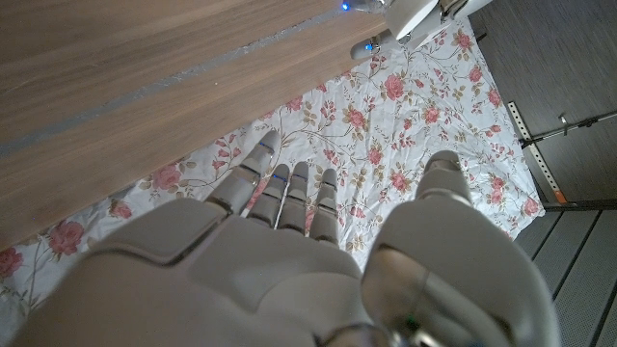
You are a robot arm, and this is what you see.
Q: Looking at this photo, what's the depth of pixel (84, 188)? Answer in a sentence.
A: Pixel (84, 188) appears at a camera distance of 369 millimeters.
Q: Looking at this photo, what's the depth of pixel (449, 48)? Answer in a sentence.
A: Pixel (449, 48) appears at a camera distance of 854 millimeters.
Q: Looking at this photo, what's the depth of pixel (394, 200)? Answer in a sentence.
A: Pixel (394, 200) appears at a camera distance of 685 millimeters.
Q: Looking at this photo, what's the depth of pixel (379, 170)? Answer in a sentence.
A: Pixel (379, 170) appears at a camera distance of 682 millimeters.
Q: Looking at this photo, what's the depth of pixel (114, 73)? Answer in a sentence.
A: Pixel (114, 73) appears at a camera distance of 228 millimeters.
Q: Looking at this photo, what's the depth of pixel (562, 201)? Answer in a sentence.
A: Pixel (562, 201) appears at a camera distance of 1630 millimeters.
